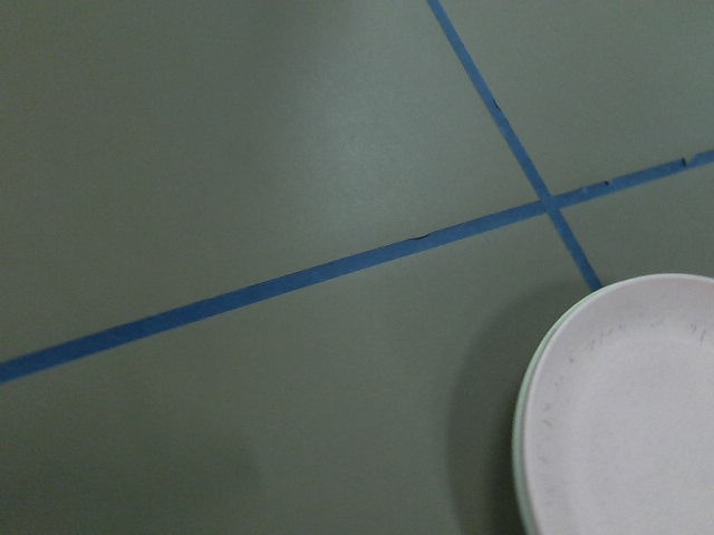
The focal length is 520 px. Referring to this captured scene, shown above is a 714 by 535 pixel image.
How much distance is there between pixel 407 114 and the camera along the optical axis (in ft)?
1.21

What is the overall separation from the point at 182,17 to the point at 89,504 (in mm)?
318

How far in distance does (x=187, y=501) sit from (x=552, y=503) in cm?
18.8

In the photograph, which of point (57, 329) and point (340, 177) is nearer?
point (57, 329)

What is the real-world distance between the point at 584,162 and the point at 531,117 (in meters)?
0.05

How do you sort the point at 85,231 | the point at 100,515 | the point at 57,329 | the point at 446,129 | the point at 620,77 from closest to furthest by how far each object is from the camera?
the point at 100,515 → the point at 57,329 → the point at 85,231 → the point at 446,129 → the point at 620,77

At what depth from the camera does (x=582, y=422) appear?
29.5 cm

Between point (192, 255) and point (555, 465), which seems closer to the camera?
point (555, 465)

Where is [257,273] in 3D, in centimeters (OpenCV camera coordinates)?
(-6.0, 0.2, 30.9)

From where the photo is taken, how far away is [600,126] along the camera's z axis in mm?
388

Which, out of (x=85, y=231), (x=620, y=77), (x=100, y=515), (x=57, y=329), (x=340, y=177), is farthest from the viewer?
(x=620, y=77)

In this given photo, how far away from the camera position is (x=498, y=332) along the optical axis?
1.050ft

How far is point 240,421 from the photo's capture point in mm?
279

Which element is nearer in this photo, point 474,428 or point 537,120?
point 474,428

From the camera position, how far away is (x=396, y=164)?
35.3 centimetres

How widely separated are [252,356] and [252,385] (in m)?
0.02

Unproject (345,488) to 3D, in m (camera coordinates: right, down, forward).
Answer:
(-0.006, 0.116, 0.276)

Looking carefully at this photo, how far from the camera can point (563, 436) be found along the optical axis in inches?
11.35

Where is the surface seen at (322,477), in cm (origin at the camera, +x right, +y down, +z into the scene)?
(-1.8, 11.0, 27.6)

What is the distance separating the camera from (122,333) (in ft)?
0.93

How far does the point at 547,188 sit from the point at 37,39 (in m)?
0.36

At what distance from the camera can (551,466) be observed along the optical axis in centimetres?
28.0

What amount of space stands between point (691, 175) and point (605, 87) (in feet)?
0.30
